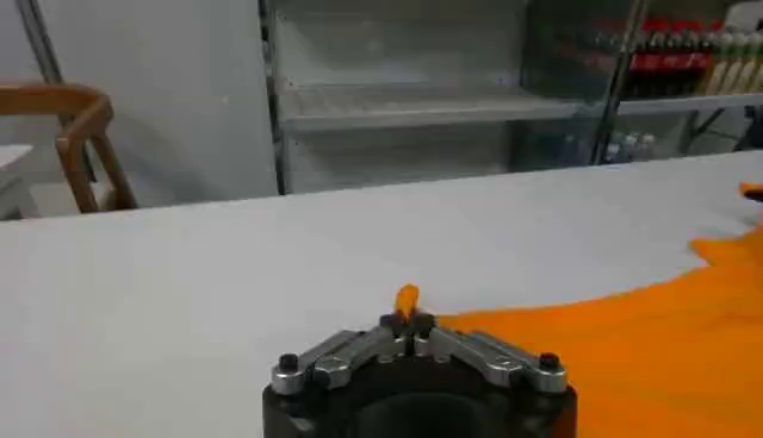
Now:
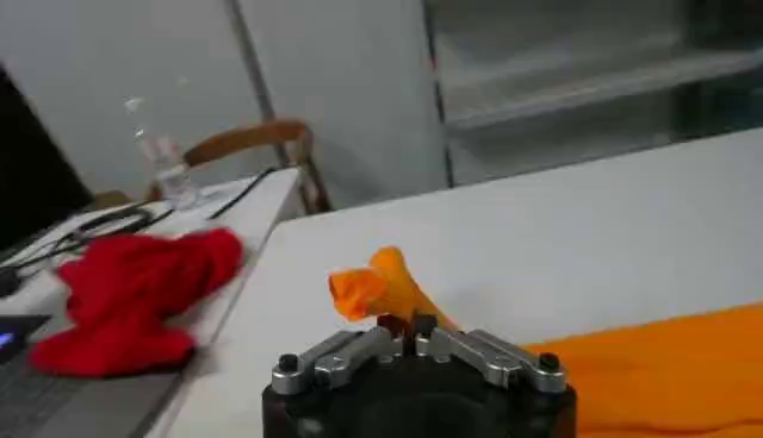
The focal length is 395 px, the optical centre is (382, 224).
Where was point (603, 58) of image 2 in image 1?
[450, 84]
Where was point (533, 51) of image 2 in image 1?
[385, 63]
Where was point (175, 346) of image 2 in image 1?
out of view
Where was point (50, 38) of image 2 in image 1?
out of view
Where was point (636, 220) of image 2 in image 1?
[467, 268]
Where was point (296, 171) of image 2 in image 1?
[19, 149]
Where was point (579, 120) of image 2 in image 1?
[424, 142]
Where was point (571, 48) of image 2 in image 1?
[422, 67]
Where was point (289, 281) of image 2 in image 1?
out of view
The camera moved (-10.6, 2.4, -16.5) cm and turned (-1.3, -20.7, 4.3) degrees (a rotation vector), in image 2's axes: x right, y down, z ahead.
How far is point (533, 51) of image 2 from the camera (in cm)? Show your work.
Same point in image 1: (385, 63)
Lens distortion: small
With the camera's turn undone = (385, 63) rotated by (1.3, 20.7, -4.3) degrees = (521, 36)
Disparity in y = 36 - 51 = -15 px
Pixels from centre = 36 - 224 = -188 px
Depth = (focal length * move down - pixels from centre * move ahead) / disparity = (395 * 2.4 - (-188) * (-16.5)) / (-15) = (948 - 3102) / (-15) = -2154 / (-15) = 143.6 cm
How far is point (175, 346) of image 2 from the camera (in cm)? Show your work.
Same point in image 1: out of view, so can't triangulate
Estimated depth ≈ 39.1 cm
